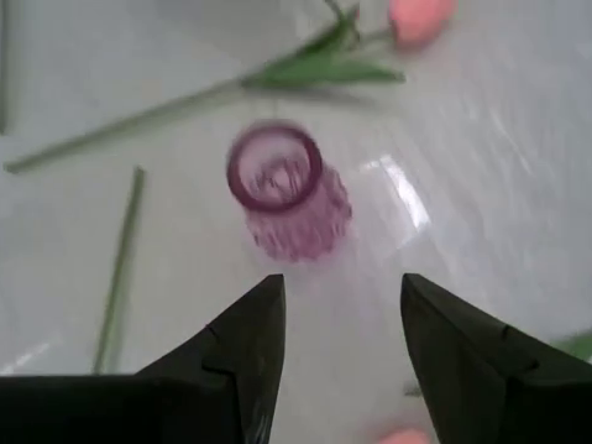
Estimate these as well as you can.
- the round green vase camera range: not in view
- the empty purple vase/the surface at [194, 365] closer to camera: the surface at [194, 365]
